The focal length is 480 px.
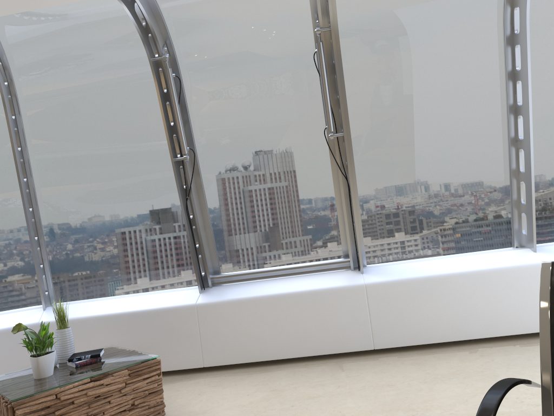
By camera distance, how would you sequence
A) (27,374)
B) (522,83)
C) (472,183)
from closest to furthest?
1. (27,374)
2. (522,83)
3. (472,183)

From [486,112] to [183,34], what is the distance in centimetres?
278

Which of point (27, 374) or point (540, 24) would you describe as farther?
point (540, 24)

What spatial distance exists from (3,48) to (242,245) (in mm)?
2792

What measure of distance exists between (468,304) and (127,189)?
3.32 metres

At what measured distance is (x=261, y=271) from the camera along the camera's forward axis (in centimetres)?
466

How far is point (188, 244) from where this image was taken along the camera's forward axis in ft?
15.8

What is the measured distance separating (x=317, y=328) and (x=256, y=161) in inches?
64.3

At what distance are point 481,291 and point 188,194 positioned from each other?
2.72m

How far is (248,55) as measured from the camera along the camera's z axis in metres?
4.30

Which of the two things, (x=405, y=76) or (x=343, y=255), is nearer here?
(x=405, y=76)

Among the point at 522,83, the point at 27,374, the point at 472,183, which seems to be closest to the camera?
the point at 27,374

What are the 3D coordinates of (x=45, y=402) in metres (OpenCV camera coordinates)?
(-1.40, 1.17, 2.90)

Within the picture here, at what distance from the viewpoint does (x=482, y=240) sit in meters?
4.60

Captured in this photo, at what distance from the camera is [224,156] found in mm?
4563

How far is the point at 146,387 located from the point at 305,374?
1298 millimetres

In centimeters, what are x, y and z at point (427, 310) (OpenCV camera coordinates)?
(130, 89, 416)

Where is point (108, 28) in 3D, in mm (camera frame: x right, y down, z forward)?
(-1454, -1547, 4139)

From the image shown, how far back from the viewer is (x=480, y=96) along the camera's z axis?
4270mm

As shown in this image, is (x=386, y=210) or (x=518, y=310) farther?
(x=386, y=210)

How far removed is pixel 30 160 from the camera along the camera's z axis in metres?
4.71

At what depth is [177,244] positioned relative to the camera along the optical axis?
15.8 ft

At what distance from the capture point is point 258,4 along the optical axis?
13.2 ft
